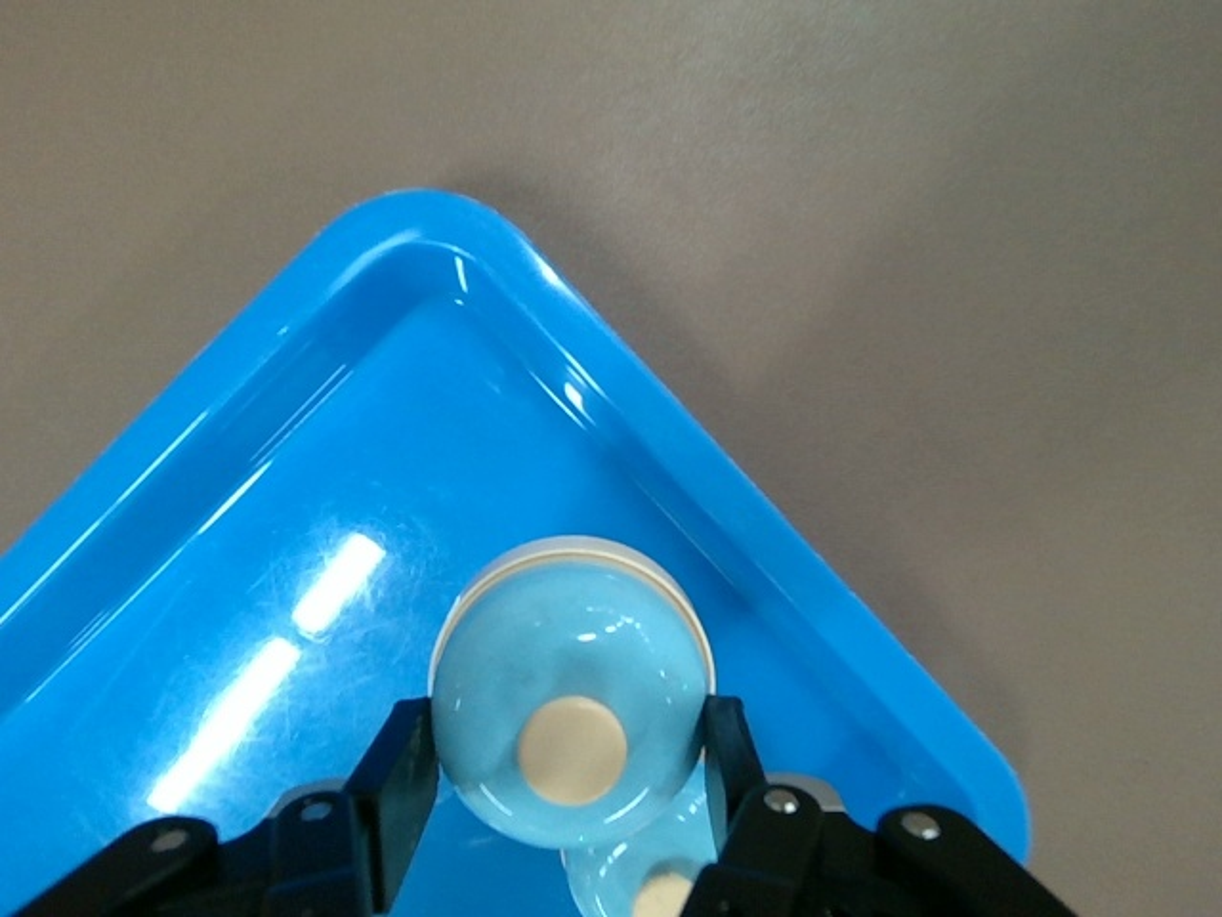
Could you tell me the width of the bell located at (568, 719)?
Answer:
approximately 0.056 m
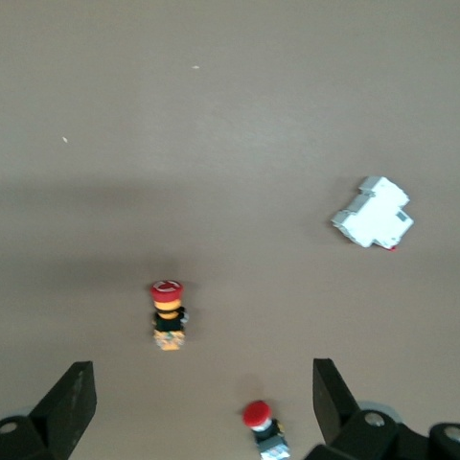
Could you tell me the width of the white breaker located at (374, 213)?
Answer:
approximately 0.071 m
